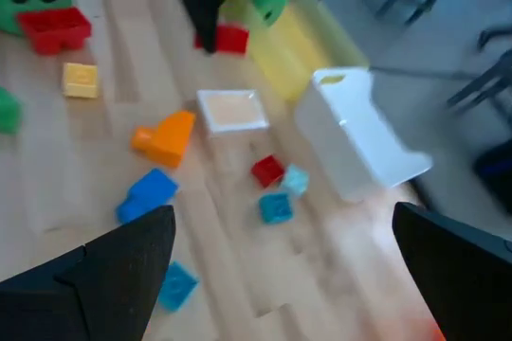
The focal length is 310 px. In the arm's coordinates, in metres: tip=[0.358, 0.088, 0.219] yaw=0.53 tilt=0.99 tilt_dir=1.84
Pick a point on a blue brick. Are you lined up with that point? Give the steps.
Blue brick: at (181, 282)
Going straight down, the gripper lands at: (180, 313)
Error right in the image ≈ -0.006 m
Error up in the image ≈ 0.023 m
Image right, in the arm's axes = (cos(yaw), sin(yaw)) = (cos(0.53), sin(0.53)) = (0.863, 0.506)
Image up, in the arm's axes = (-sin(yaw), cos(yaw)) = (-0.506, 0.863)
Move = error right × image right + error up × image up = -0.006 × (0.863, 0.506) + 0.023 × (-0.506, 0.863) = (-0.017, 0.017) m
Target = tip + move = (0.358, 0.088) + (-0.017, 0.017) = (0.341, 0.105) m
Length of the move = √((-0.017)² + 0.017²) = 0.024 m
Lined up (within 0.02 m)? 0.024 ≥ 0.02, so no
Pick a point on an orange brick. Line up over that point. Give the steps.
Orange brick: at (162, 142)
Going straight down, the gripper lands at: (180, 313)
Error right in the image ≈ -0.050 m
Error up in the image ≈ 0.164 m
Image right, in the arm's axes = (cos(yaw), sin(yaw)) = (cos(0.53), sin(0.53)) = (0.863, 0.506)
Image up, in the arm's axes = (-sin(yaw), cos(yaw)) = (-0.506, 0.863)
Move = error right × image right + error up × image up = -0.050 × (0.863, 0.506) + 0.164 × (-0.506, 0.863) = (-0.126, 0.116) m
Target = tip + move = (0.358, 0.088) + (-0.126, 0.116) = (0.232, 0.204) m
Length of the move = √((-0.126)² + 0.116²) = 0.171 m
Lined up to begin with (within 0.02 m)? 0.171 ≥ 0.02, so no
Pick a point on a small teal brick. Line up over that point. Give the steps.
Small teal brick: at (276, 213)
Going straight down, the gripper lands at: (180, 313)
Error right in the image ≈ 0.094 m
Error up in the image ≈ 0.115 m
Image right, in the arm's axes = (cos(yaw), sin(yaw)) = (cos(0.53), sin(0.53)) = (0.863, 0.506)
Image up, in the arm's axes = (-sin(yaw), cos(yaw)) = (-0.506, 0.863)
Move = error right × image right + error up × image up = 0.094 × (0.863, 0.506) + 0.115 × (-0.506, 0.863) = (0.023, 0.147) m
Target = tip + move = (0.358, 0.088) + (0.023, 0.147) = (0.381, 0.235) m
Length of the move = √(0.023² + 0.147²) = 0.149 m
Lined up to begin with (within 0.02 m)? 0.149 ≥ 0.02, so no
